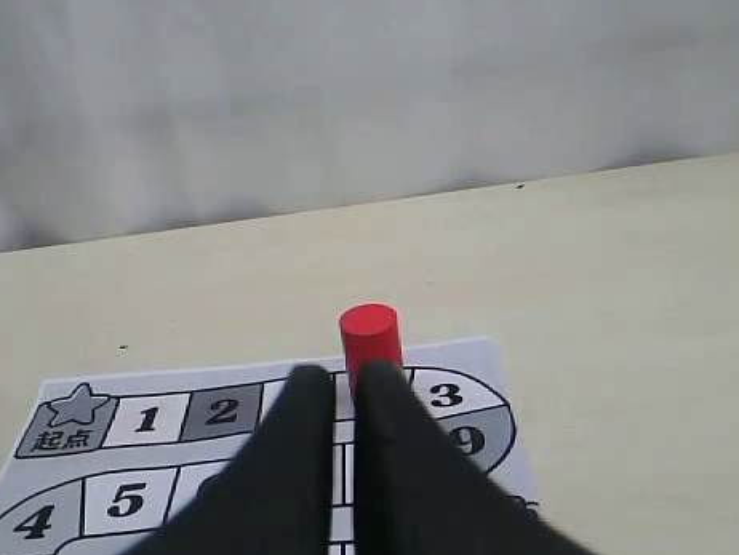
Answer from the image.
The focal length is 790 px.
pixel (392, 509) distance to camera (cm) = 7.9
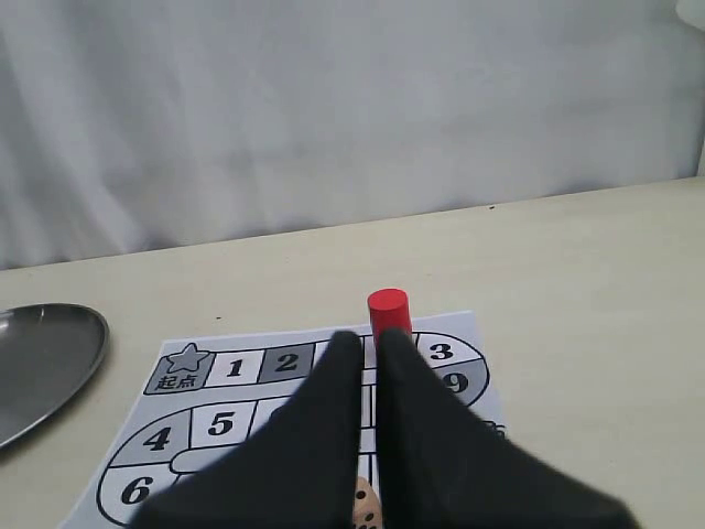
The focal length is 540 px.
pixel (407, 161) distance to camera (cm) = 70.3
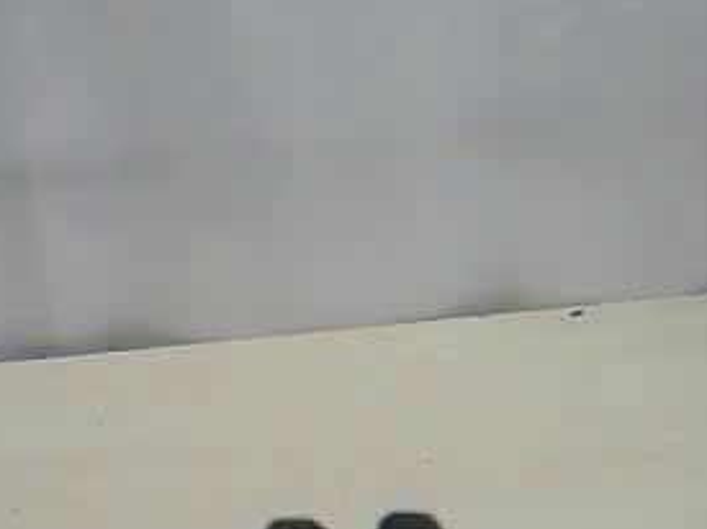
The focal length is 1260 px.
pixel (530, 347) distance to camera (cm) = 70.2
